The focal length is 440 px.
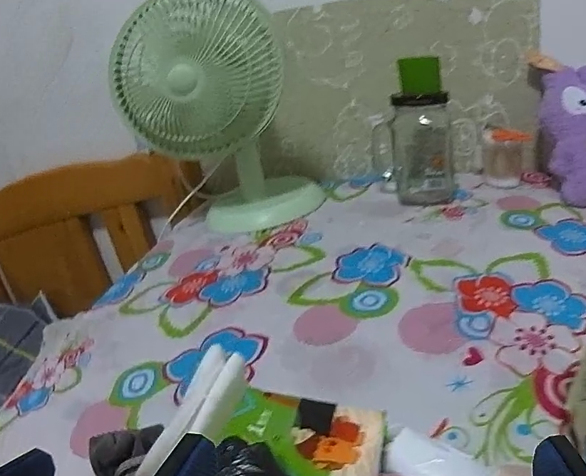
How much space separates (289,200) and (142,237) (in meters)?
0.365

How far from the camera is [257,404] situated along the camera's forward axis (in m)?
0.197

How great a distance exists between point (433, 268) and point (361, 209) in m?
0.183

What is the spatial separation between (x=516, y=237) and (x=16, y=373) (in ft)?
2.962

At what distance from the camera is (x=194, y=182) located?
742mm

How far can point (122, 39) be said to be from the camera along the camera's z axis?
0.455 metres

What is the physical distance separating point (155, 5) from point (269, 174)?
0.357m

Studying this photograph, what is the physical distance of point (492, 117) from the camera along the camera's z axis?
1.923ft

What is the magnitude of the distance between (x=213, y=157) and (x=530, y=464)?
1.503ft

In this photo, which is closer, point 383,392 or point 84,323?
point 383,392

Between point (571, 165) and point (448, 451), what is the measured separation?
1.399 feet

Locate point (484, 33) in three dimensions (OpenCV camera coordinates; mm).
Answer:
(253, -307, 540)

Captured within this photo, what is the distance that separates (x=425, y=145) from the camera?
49.4 cm

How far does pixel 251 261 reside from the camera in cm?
47.8

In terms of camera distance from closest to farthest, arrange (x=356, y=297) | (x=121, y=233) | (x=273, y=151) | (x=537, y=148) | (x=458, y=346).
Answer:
(x=458, y=346) < (x=356, y=297) < (x=537, y=148) < (x=273, y=151) < (x=121, y=233)

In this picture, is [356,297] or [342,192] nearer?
[356,297]

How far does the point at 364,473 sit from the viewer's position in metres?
0.158

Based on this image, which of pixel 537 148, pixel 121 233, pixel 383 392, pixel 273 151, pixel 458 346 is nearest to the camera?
pixel 383 392

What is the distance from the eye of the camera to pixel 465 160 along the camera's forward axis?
624 millimetres

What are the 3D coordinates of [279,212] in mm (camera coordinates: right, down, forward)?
(-18, -33, 567)

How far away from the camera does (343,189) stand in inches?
25.19

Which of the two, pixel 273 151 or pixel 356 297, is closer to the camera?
pixel 356 297

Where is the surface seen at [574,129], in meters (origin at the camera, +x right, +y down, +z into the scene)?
(0.338, -0.152, 0.455)
